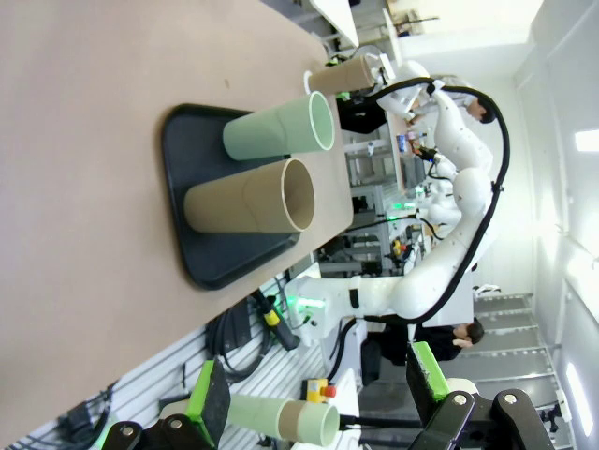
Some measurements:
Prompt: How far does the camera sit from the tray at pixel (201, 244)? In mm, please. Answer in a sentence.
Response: The camera is separated from the tray at pixel (201, 244) by 464 millimetres.

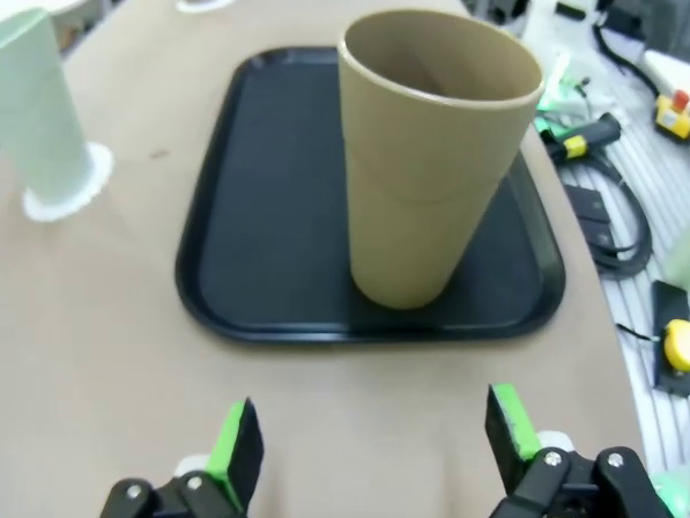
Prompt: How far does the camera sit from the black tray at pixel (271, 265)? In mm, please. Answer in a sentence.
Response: The camera is separated from the black tray at pixel (271, 265) by 277 millimetres.

